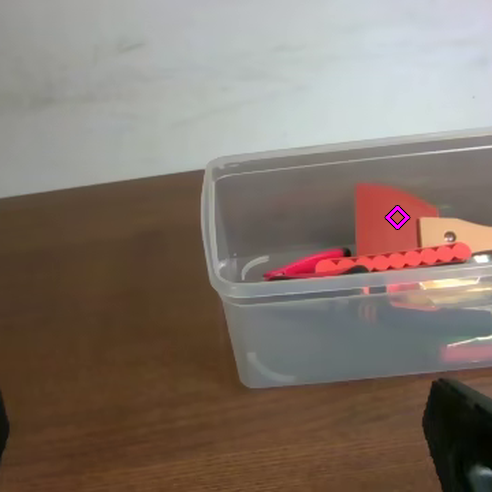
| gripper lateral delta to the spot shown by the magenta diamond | 15.3 cm right |
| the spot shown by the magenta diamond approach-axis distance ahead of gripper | 28.3 cm |
